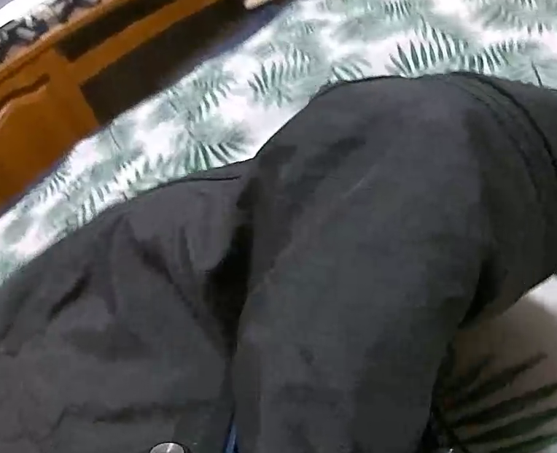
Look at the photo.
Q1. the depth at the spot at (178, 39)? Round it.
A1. Close to 1.42 m.

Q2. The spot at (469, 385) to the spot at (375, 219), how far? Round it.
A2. The distance is about 0.10 m.

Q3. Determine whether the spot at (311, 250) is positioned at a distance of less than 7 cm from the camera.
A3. no

